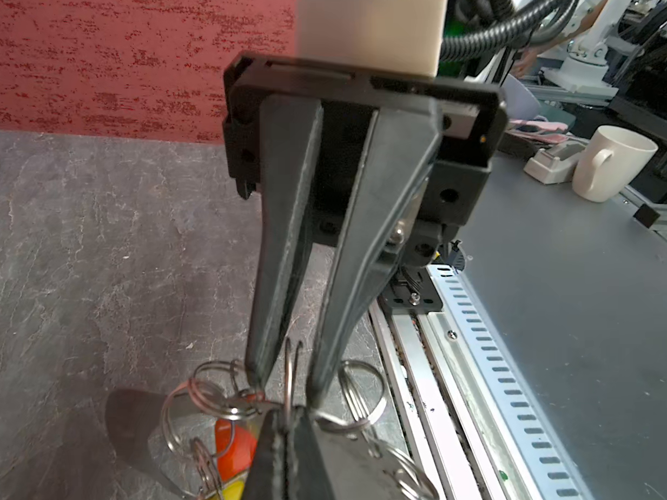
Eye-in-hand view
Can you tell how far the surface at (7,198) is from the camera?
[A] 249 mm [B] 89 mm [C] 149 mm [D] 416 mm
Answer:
[D] 416 mm
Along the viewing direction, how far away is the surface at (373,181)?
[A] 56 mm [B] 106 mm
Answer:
[B] 106 mm
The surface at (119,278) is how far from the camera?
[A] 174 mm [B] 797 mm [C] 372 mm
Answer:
[C] 372 mm
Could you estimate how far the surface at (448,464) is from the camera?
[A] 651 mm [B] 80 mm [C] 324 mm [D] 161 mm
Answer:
[C] 324 mm
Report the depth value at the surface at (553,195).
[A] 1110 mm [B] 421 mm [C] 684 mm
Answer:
[C] 684 mm
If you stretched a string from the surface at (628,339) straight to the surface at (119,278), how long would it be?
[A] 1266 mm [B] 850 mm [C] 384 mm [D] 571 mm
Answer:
[D] 571 mm
